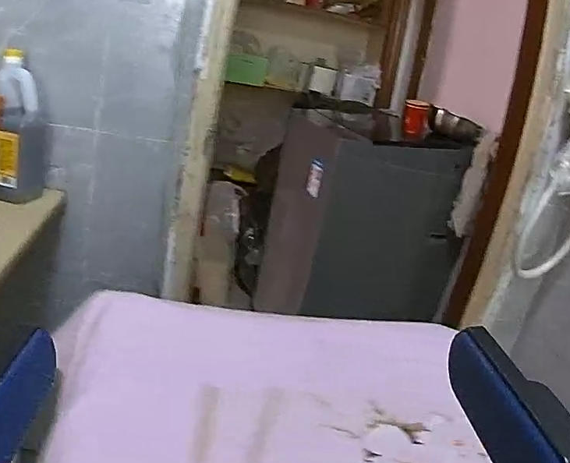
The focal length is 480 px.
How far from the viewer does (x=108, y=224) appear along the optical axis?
85.4cm

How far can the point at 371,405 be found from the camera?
0.47 meters

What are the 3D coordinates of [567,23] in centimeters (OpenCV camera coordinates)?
(62.2, -43.2, 84.0)

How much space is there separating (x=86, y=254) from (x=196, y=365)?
500 millimetres

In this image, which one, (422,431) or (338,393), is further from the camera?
(338,393)

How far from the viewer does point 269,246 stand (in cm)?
174.7

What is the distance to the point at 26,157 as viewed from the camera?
705 mm

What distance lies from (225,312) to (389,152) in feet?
2.80

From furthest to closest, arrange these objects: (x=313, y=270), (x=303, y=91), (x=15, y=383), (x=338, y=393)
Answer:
(x=303, y=91)
(x=313, y=270)
(x=338, y=393)
(x=15, y=383)

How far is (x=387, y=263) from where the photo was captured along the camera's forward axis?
4.605 ft

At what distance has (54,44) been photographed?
711mm

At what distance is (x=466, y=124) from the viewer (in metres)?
1.37

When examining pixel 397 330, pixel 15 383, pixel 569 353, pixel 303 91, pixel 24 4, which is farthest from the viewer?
pixel 303 91

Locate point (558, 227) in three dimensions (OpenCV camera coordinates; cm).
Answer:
(62.1, 0.1, 96.5)

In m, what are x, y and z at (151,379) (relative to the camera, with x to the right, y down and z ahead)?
(-0.125, 0.143, 0.434)

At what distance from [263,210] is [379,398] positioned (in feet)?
4.60

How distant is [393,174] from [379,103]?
0.88 metres

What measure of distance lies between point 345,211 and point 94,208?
69.6 cm

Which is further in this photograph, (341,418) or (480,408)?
(341,418)

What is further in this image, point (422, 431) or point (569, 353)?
point (569, 353)

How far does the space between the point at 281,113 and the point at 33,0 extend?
58.57 inches

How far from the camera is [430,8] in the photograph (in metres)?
1.81

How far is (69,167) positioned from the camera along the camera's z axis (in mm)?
798
